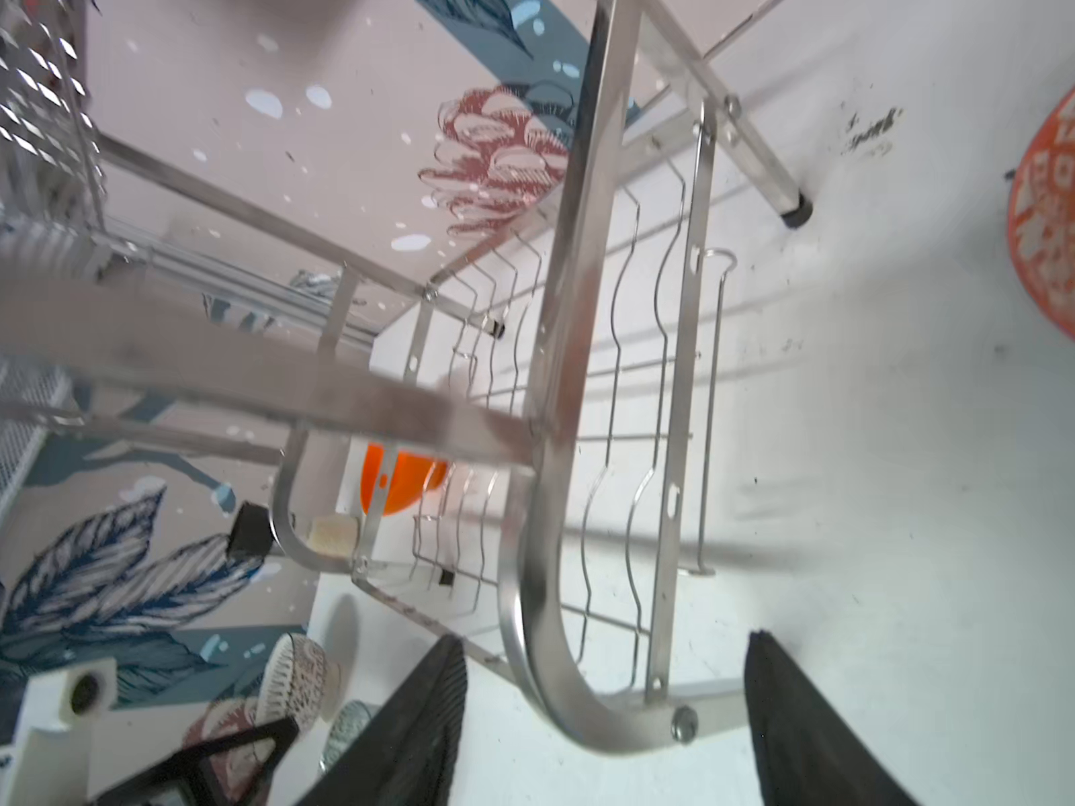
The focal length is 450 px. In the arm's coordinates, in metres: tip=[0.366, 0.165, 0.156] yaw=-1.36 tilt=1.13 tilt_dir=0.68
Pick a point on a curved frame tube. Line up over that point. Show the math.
Curved frame tube: pixel (562, 684)
Spot straight below the gripper: (838, 647)
Gap right in the picture: about -0.023 m
Gap up in the picture: about -0.006 m
Picture right, in the arm's axes = (cos(yaw), sin(yaw)) = (cos(-1.36), sin(-1.36)) = (0.209, -0.978)
Picture up, in the arm's axes = (-sin(yaw), cos(yaw)) = (0.978, 0.209)
Move = gap right * picture right + gap up * picture up = -0.023 * (0.209, -0.978) + (-0.006) * (0.978, 0.209) = (-0.011, 0.021) m
New position = tip + move = (0.366, 0.165) + (-0.011, 0.021) = (0.355, 0.186) m
Length of the move = sqrt((-0.011)^2 + 0.021^2) = 0.024 m
Lined up before the move (within 0.02 m)? 0.024 >= 0.02, so no
